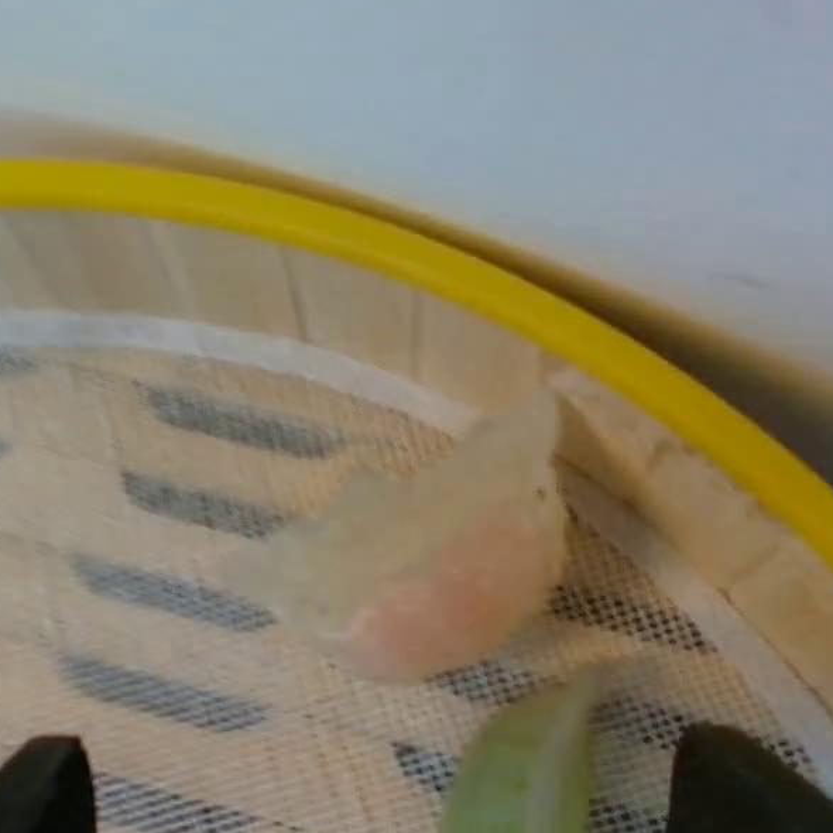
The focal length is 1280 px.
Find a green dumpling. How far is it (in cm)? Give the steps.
Pixel: (518, 823)
Opposite edges: (443, 809), (589, 826)
Size in the image = √((589 - 443)² + (826 - 809)²) = 147 px
True size ≈ 1.9 cm
Depth = focal length × true size / size in the image = 1280 × 1.9 / 147 = 16.5 cm
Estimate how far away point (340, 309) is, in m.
0.170
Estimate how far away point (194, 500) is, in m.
0.185
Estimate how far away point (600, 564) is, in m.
0.179
